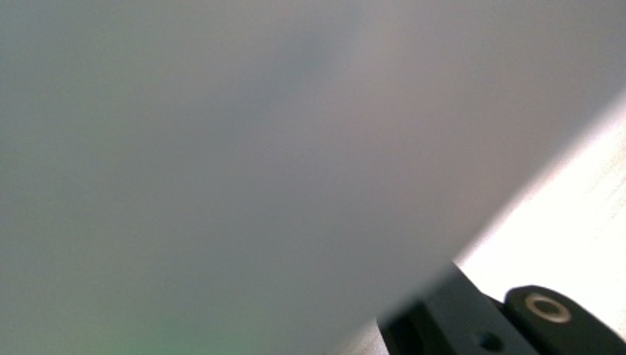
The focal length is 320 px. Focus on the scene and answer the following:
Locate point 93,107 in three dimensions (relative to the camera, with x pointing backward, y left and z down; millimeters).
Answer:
(-148, 102, -33)

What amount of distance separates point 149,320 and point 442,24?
0.19 meters

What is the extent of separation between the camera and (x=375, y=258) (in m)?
0.10

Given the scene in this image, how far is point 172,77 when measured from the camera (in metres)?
0.16

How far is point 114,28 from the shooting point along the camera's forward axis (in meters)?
0.17

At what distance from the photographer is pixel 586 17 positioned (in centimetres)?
17.4

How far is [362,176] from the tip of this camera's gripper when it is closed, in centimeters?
1.4

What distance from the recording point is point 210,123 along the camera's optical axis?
14.4 centimetres

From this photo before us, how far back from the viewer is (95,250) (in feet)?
0.35

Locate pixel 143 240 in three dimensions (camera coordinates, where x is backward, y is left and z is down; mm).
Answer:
(-107, 57, 21)

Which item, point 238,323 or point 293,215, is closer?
point 238,323

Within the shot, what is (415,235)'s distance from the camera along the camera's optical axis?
101mm

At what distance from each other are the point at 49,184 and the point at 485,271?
0.16m

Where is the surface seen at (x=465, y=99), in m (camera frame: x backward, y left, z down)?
(-0.149, -0.072, -0.036)

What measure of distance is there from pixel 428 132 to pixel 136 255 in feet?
0.40

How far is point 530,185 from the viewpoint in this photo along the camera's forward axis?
11.7cm

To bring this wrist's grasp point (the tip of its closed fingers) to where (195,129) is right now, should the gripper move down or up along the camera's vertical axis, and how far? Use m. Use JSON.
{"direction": "up", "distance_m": 0.028}

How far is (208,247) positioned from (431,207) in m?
0.08

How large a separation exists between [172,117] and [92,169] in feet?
0.13

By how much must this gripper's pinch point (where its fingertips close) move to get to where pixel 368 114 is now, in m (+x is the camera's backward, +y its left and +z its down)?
(-0.032, -0.015, -0.035)

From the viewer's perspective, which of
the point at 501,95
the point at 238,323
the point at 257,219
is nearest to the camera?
the point at 238,323

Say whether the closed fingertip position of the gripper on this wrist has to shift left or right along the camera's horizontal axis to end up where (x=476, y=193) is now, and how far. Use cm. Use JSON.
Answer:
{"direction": "right", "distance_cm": 4.8}

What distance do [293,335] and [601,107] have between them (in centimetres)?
16.7

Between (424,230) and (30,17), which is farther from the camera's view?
(30,17)

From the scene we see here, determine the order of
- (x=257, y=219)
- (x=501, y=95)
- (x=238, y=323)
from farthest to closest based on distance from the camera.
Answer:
(x=501, y=95), (x=257, y=219), (x=238, y=323)

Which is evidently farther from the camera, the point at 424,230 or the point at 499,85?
the point at 499,85

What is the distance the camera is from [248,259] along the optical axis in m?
0.10
